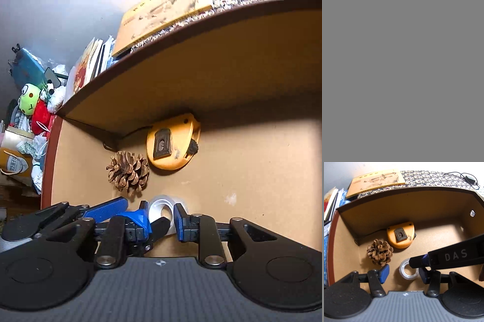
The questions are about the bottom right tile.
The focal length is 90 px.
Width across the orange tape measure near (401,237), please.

59 millimetres

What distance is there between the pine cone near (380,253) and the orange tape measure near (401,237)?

55 millimetres

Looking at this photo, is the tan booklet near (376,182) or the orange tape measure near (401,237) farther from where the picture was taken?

the tan booklet

